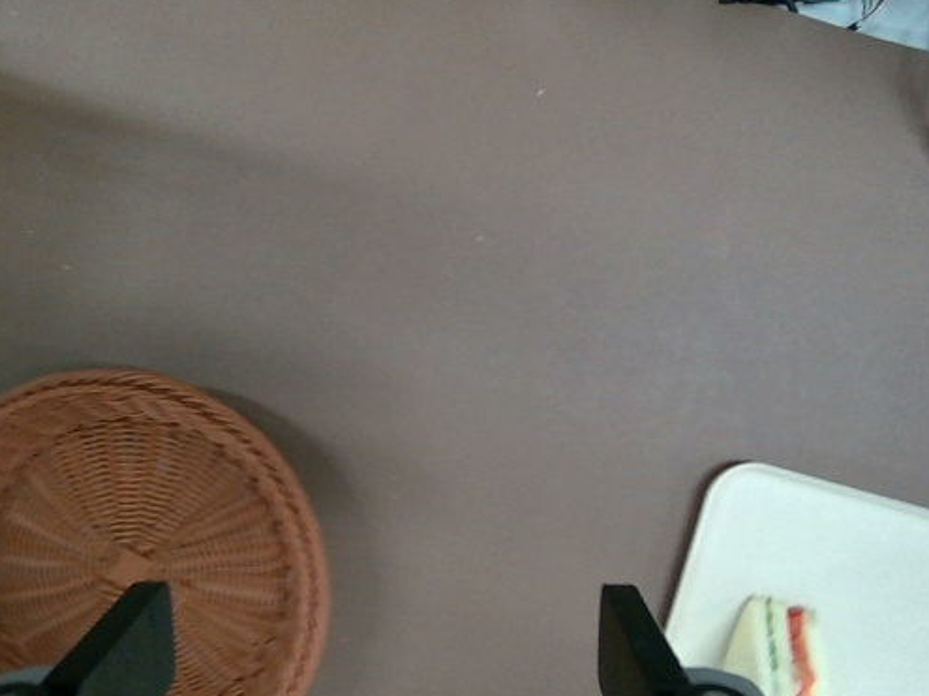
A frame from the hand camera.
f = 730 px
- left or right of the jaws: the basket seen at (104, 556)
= left
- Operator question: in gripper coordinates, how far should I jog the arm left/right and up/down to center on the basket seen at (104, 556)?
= Left by 23.2 cm / down by 14.8 cm
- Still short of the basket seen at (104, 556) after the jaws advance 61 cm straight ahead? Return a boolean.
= False
